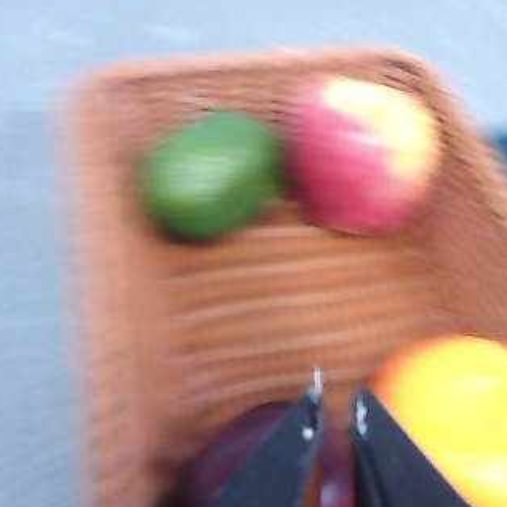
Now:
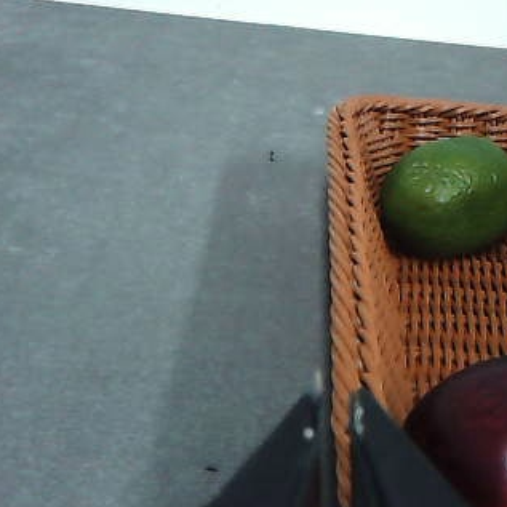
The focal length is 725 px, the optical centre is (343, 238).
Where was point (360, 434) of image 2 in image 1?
on the gripper
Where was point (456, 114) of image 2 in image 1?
[202, 74]
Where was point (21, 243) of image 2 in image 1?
out of view
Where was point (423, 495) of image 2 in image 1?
on the gripper
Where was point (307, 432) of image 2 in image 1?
on the gripper
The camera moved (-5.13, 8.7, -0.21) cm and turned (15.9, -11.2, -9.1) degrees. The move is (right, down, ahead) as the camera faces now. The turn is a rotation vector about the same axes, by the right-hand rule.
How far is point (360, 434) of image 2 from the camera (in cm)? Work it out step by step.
Same point in image 1: it moves with the camera, so can't triangulate
Depth ≈ 10.9 cm
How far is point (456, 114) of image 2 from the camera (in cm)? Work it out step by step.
Same point in image 1: (202, 74)
Lens distortion: small
With the camera's turn undone = (202, 74) rotated by (-15.9, 11.2, 9.1) degrees = (358, 270)
Shift in y = 270 - 114 = 156 px
Pixels from centre = 270 - 238 = 32 px
Depth = (focal length × move down - pixels from centre × move ahead) / shift = (725 × 8.7 - 32 × (-0.21)) / 156 = (6307.5 - (-6.72)) / 156 = 6314.22 / 156 = 40.5 cm
